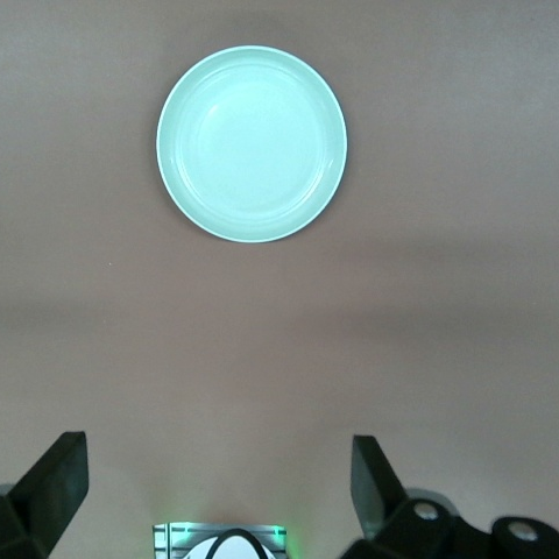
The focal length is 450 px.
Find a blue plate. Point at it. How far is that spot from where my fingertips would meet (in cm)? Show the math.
Where the fingertips would meet: at (223, 445), depth ≈ 16.4 cm
Blue plate: at (252, 128), depth ≈ 48.2 cm
Ahead = object depth − fingertip depth = 48.2 − 16.4 = 31.8 cm
Right of the fingertips ≈ 0.9 cm
Down from the fingertips ≈ -22.3 cm
Total distance = √(ahead² + right² + down²) = √(31.8² + 0.9² + (-22.3)²) = 38.9 cm
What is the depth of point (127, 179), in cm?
50.3
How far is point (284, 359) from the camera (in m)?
0.575
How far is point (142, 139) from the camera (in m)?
0.490
